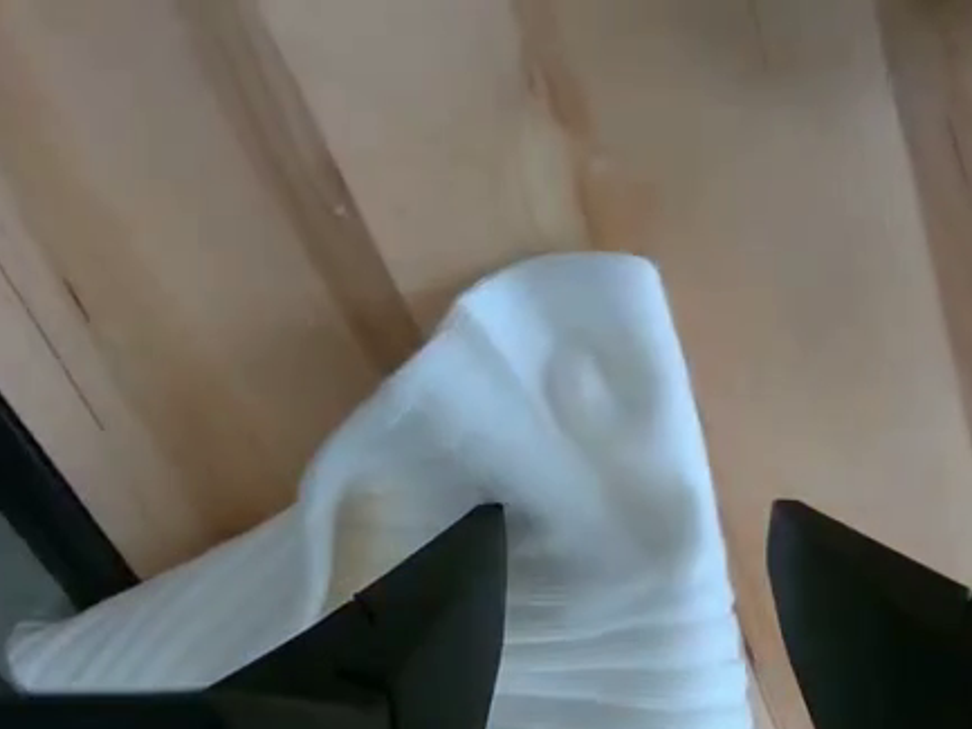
Where's the small white cloth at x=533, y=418 relative to the claw, left or right?
left
Distance the end effector must still advance to draw even with the small white cloth?
1.8 cm
How much higher or lower than the tool line is the small white cloth, as seen by the wrist camera?
up 1.0 cm
